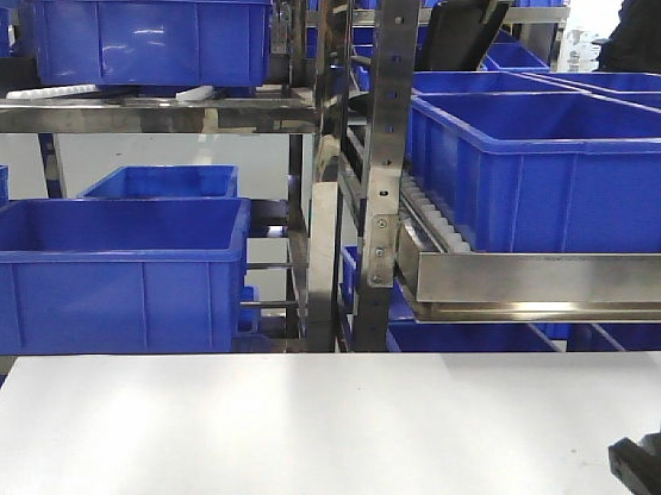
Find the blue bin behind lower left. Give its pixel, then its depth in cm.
(157, 180), 161.5 cm
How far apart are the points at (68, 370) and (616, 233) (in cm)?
76.2
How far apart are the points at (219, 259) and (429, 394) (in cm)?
34.7
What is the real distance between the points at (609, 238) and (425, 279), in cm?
24.6
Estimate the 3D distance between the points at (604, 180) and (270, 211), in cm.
103.0
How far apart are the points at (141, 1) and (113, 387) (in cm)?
72.7
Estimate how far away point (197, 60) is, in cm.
115.8
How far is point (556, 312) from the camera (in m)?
0.81
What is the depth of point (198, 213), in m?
1.20
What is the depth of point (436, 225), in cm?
95.1
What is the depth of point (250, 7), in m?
1.13
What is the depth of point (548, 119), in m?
1.17
